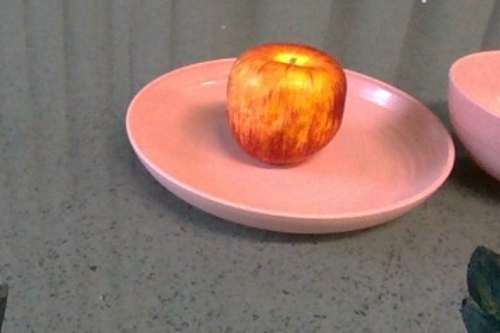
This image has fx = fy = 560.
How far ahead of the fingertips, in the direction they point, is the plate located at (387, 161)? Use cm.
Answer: Around 21.1 centimetres forward.
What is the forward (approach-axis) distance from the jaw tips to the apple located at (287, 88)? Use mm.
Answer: Something like 196 millimetres.
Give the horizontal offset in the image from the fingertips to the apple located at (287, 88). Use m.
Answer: 0.053 metres to the right, roughly.
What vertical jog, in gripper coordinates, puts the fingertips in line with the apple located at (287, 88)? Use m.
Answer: For the arm to point straight at the apple located at (287, 88), its up/down shift in gripper coordinates is 0.058 metres down.
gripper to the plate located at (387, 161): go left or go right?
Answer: Easy: right.
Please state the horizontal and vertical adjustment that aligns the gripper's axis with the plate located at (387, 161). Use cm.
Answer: Go 12.3 centimetres to the right and 11.4 centimetres down.
